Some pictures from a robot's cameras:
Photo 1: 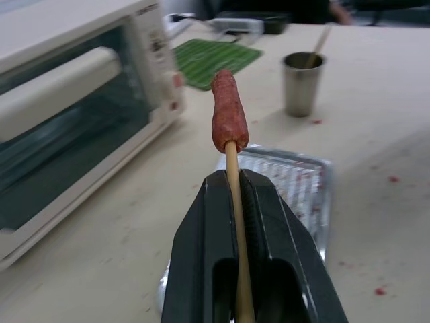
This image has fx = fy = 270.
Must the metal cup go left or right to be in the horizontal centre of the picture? Left.
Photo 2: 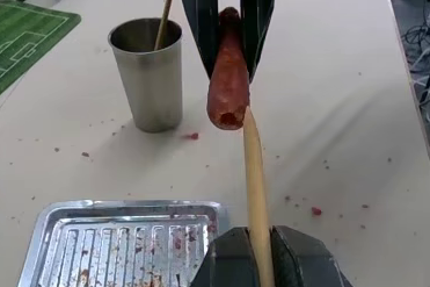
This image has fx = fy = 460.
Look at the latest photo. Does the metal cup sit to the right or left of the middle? Left.
